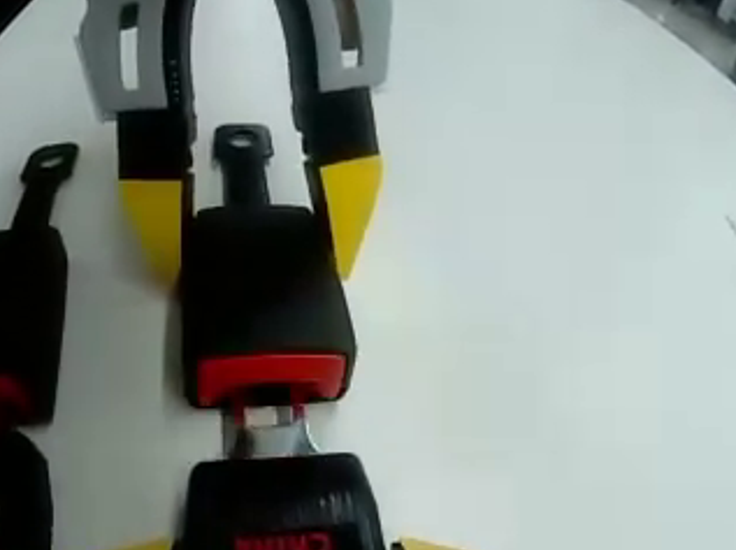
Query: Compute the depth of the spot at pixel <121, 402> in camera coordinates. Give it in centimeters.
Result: 13.8 centimeters.
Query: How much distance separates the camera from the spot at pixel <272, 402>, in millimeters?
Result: 138 millimeters.
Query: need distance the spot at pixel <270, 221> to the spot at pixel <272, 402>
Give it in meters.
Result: 0.062 meters.
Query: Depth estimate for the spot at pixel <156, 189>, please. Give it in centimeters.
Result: 14.2 centimeters.
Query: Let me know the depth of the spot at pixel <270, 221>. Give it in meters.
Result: 0.164 meters.
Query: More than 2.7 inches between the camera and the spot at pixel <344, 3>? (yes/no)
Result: Yes.
